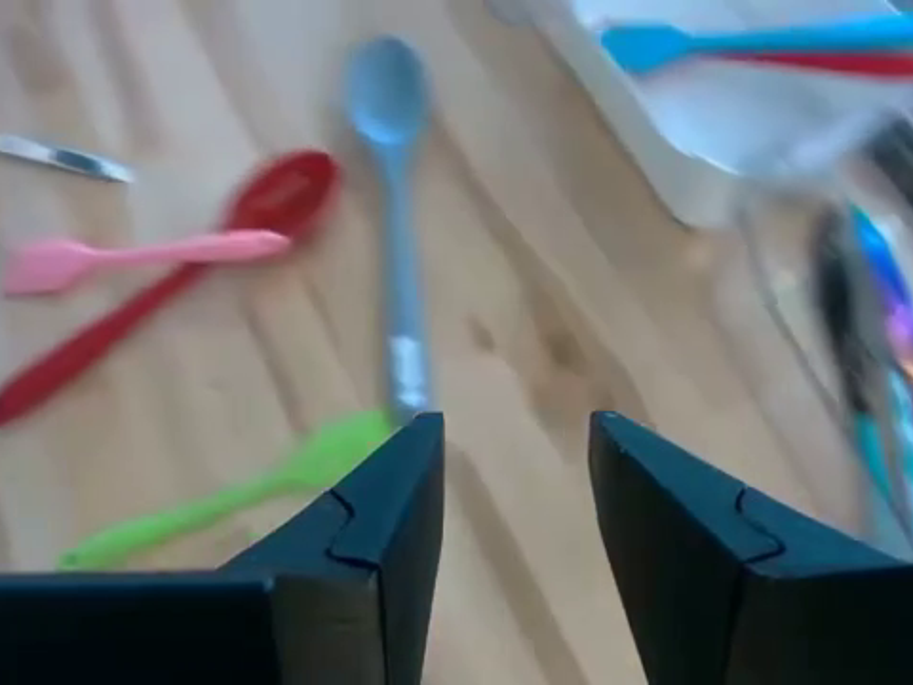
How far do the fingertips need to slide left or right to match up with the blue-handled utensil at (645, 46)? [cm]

right 10.2cm

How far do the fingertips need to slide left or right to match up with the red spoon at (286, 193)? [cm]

left 13.0cm

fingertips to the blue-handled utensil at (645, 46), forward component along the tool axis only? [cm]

34.1cm

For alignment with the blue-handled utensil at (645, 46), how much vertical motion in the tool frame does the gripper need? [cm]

up 9.1cm

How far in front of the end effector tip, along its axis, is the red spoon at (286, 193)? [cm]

31.2cm

